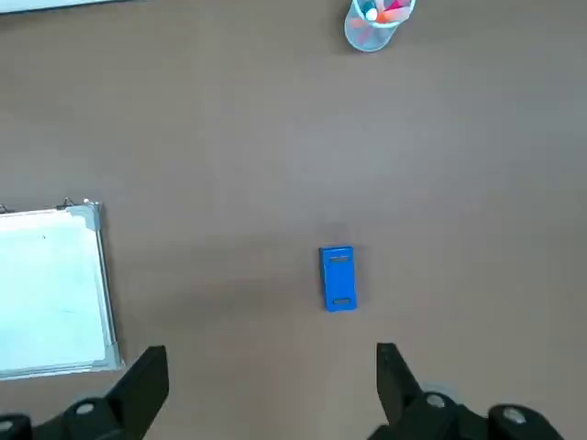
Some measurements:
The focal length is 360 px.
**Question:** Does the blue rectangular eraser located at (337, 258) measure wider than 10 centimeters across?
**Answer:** No

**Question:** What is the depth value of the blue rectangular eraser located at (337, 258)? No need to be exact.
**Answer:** 60 centimeters

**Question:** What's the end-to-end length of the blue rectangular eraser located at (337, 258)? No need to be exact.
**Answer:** 11 centimeters

